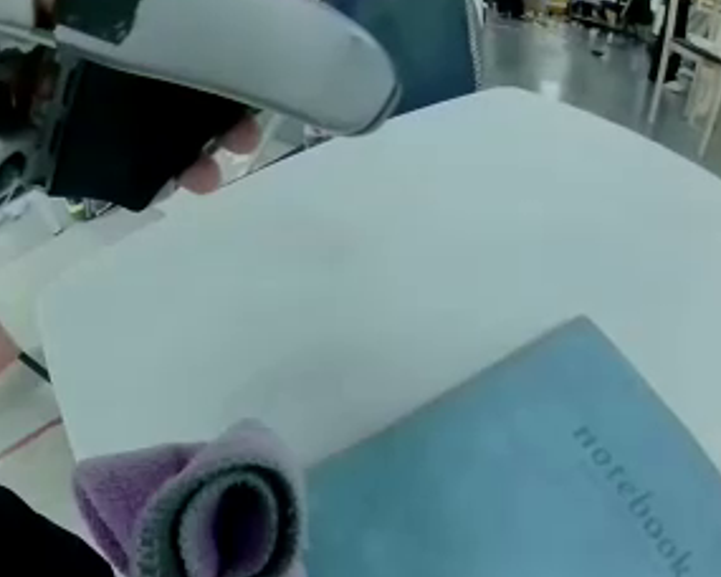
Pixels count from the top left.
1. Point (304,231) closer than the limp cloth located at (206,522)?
no
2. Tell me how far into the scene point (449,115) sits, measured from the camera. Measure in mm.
435
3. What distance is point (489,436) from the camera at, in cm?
15.6
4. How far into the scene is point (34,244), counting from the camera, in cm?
165.3
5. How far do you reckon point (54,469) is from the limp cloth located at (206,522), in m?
1.140
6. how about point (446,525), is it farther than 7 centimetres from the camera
yes
